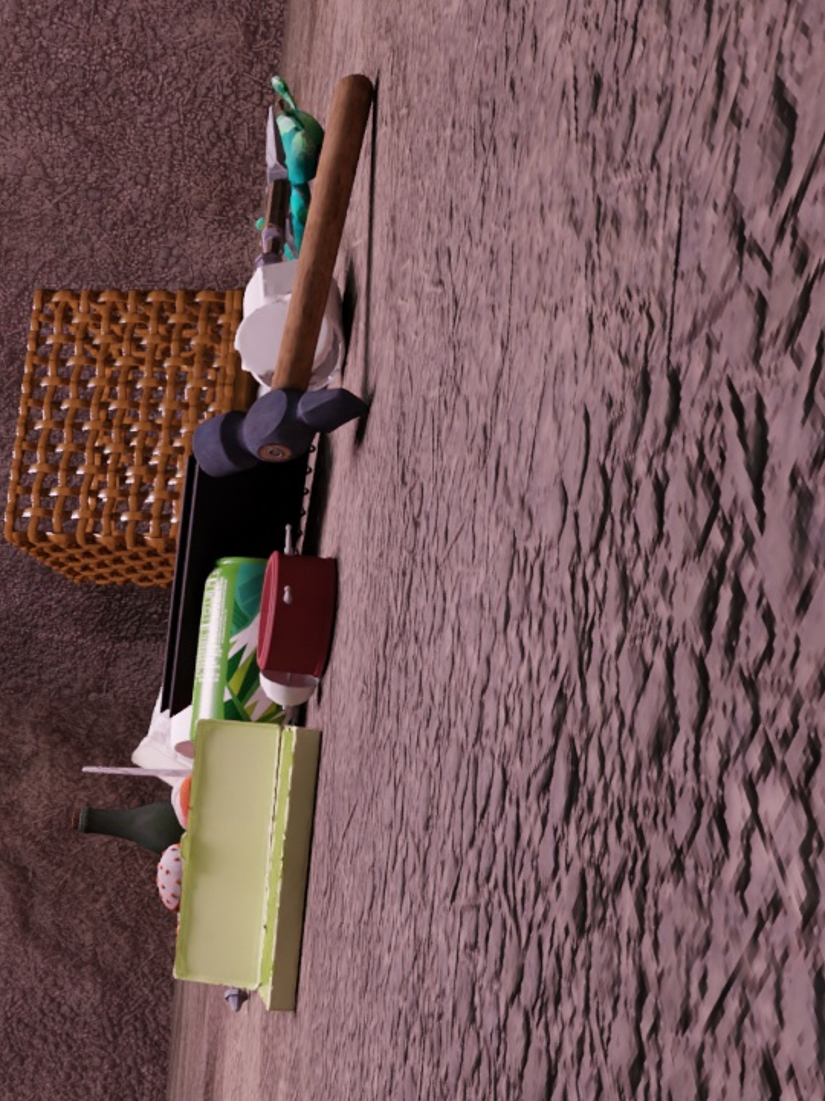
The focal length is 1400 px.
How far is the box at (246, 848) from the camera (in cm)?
97.0
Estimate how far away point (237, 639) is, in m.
1.04
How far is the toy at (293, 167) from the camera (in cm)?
142.1
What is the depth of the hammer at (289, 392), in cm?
96.1
